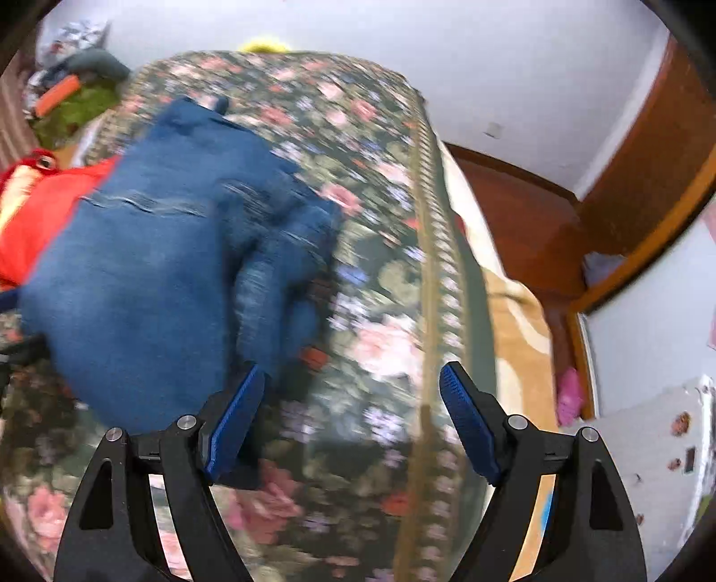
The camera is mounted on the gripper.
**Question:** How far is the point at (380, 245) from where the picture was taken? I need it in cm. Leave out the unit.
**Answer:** 25.9

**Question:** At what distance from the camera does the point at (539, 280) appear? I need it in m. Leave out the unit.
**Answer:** 1.011

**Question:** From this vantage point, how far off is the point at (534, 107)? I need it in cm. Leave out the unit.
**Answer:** 99.5

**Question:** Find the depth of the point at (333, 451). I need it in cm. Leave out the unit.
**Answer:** 16.4

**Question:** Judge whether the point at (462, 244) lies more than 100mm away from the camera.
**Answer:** Yep.

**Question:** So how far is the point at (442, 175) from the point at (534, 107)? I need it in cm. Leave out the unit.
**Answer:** 135.6

